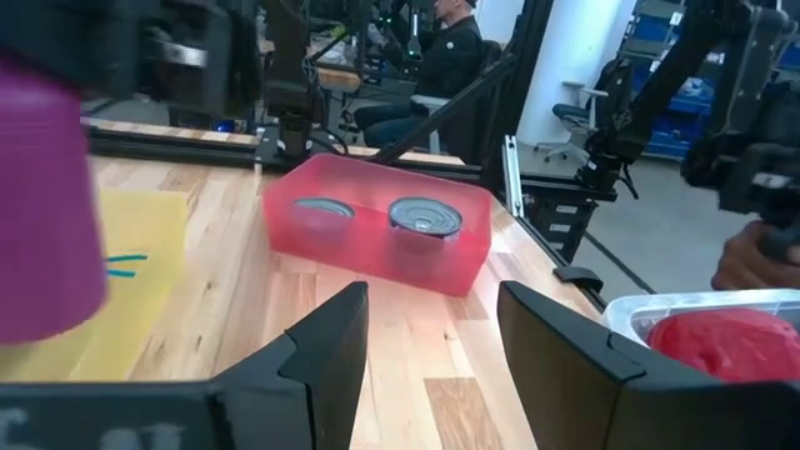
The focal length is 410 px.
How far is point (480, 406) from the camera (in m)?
0.32
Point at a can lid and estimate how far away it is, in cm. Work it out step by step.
Location: (420, 214)
Edges: (391, 207), (461, 224)
Size in the image = √((461 - 391)² + (224 - 207)²) = 72 px
Real size ≈ 8.2 cm
Depth = focal length · real size / size in the image = 410 · 8.2 / 72 = 46.7 cm
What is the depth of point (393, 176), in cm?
58.9
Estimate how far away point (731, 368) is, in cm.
16.8
